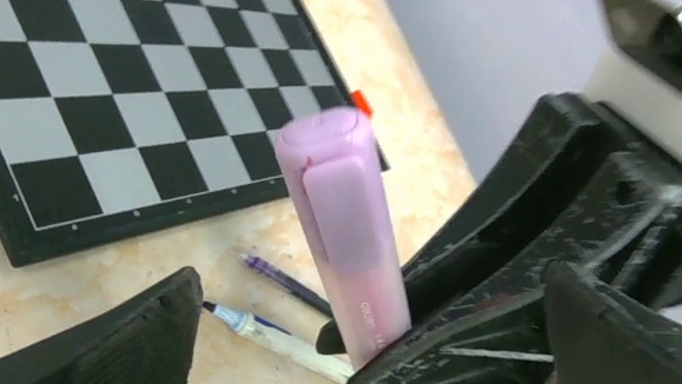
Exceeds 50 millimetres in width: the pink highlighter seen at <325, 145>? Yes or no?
no
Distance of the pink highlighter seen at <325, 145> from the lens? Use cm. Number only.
13.6
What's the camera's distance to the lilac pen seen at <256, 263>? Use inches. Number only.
15.3
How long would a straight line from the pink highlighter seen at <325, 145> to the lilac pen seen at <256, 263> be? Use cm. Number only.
26.7
